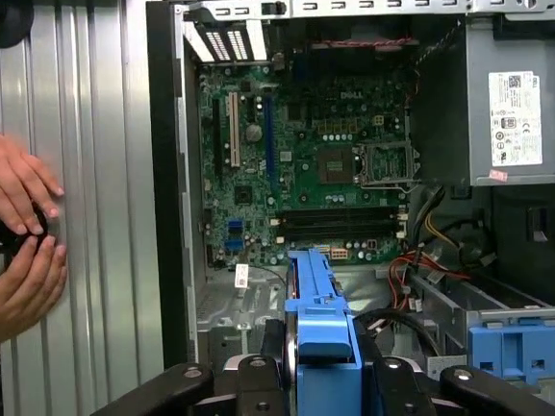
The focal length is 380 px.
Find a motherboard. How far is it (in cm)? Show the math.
Position in the image: (310, 160)
Edge pixels: (203, 167), (418, 163)
Apparent size = √((418 − 203)² + (167 − 163)²) = 215 px
Actual size ≈ 25.1 cm
Distance from the camera = focal length × actual size ÷ apparent size = 380 × 25.1 ÷ 215 = 44.4 cm
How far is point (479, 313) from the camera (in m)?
0.313
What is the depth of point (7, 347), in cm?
47.6
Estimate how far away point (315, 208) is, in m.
0.458
